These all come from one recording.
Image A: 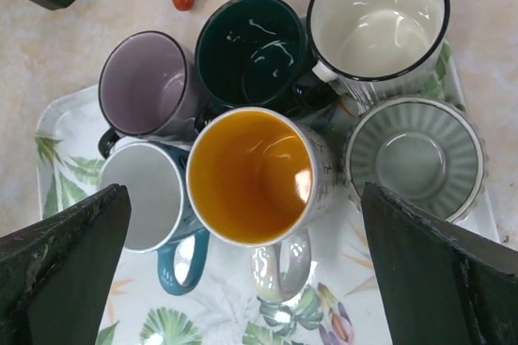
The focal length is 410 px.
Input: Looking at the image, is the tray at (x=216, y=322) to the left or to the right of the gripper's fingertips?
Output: left
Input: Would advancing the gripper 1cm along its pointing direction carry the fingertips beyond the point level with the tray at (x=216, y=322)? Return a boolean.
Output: false
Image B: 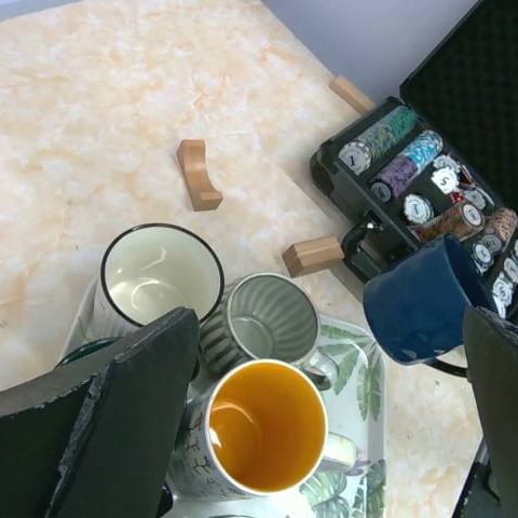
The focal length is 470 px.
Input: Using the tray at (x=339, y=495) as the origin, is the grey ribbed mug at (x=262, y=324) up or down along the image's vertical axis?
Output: up
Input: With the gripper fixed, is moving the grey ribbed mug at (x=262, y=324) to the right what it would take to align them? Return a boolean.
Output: true
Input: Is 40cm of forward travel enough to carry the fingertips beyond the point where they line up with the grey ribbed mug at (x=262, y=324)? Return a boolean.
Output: true
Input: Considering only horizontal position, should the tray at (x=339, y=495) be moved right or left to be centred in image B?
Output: left
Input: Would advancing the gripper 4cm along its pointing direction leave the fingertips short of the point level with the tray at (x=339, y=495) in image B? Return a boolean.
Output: false
